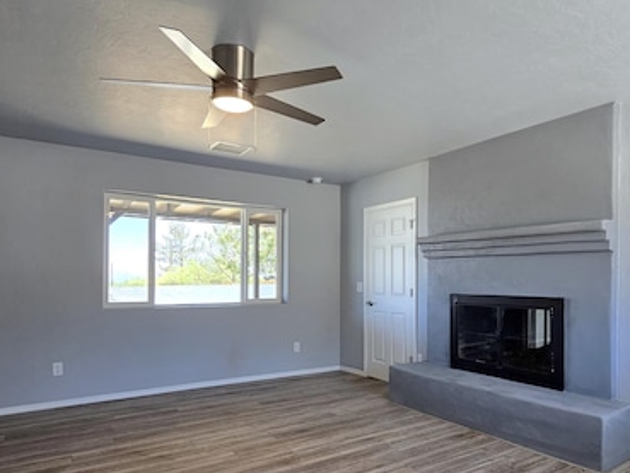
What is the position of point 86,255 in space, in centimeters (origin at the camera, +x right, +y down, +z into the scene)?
(-218, 21, 466)

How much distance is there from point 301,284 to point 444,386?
2581 millimetres

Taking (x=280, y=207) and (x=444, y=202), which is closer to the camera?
(x=444, y=202)

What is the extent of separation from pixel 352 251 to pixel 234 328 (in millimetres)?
1775

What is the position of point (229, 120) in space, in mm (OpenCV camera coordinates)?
(-663, -919, 3872)

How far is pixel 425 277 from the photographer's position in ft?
15.5

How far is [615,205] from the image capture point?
307cm

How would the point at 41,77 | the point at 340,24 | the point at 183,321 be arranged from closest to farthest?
the point at 340,24, the point at 41,77, the point at 183,321

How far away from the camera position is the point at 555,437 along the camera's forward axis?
2.75 metres

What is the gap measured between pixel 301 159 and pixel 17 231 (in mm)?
2677

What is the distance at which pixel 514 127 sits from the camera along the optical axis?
375 centimetres

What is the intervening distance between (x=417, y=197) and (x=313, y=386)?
240 centimetres

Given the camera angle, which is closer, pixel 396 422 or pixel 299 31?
pixel 299 31

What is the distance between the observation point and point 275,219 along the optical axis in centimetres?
586

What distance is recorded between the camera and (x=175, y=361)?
195 inches

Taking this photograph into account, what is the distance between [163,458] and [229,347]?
222 centimetres

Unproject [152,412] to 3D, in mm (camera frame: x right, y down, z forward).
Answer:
(-1437, 1599, 4139)

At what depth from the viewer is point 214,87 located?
2615mm

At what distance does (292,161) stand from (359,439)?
2.92 m

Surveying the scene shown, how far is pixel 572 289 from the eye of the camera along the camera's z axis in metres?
3.26

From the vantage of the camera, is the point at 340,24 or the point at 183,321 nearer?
the point at 340,24

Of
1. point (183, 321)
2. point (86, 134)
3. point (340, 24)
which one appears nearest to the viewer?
point (340, 24)

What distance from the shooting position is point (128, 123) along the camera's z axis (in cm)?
397
